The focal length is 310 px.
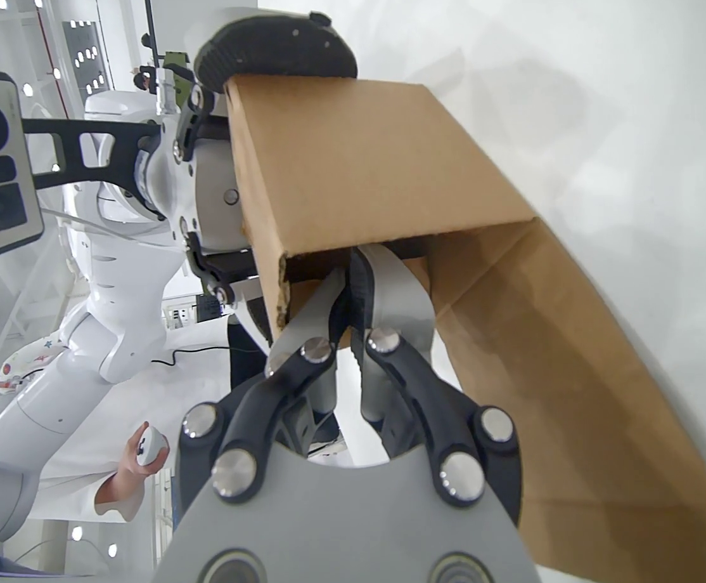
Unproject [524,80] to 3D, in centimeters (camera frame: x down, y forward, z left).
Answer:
(-6.5, 8.2, -5.3)

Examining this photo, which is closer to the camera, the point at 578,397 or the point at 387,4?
the point at 578,397

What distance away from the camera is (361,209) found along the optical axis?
0.245 ft

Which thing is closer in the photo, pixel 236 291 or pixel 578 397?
pixel 578 397

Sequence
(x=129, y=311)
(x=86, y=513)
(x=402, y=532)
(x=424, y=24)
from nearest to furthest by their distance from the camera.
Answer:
(x=402, y=532), (x=424, y=24), (x=129, y=311), (x=86, y=513)

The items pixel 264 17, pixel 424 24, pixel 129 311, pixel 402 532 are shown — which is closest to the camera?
pixel 402 532

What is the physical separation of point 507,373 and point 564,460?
0.033 metres

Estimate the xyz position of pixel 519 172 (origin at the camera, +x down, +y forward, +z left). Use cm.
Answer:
(-3.9, 9.3, -5.5)

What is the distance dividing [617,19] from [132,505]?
3.364ft

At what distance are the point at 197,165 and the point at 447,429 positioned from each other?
0.452ft

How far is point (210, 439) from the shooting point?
6.8 cm

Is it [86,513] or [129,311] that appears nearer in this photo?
[129,311]

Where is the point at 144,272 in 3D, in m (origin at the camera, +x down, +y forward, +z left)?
(-0.021, 0.321, 0.226)

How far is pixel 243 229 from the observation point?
15.5 centimetres

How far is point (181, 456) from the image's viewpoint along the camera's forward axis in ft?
0.217

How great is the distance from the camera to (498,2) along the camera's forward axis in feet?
0.267

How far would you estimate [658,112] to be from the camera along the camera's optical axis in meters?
0.056

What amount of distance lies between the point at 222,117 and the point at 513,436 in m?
0.143

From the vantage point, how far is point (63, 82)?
431.6 cm

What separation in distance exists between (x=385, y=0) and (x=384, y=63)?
0.029 m

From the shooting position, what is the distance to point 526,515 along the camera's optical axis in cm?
12.3

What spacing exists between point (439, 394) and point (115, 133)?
21.3 cm

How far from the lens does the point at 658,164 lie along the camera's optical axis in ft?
0.194
